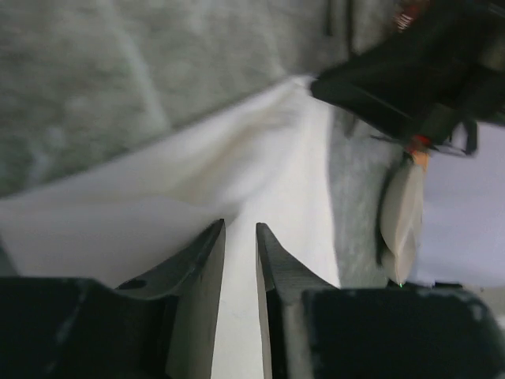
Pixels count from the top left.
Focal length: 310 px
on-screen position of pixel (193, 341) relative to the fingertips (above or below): below
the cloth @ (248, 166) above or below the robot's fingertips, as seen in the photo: above
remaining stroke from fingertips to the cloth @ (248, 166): 6.3 centimetres
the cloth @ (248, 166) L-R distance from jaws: right 0.3 centimetres
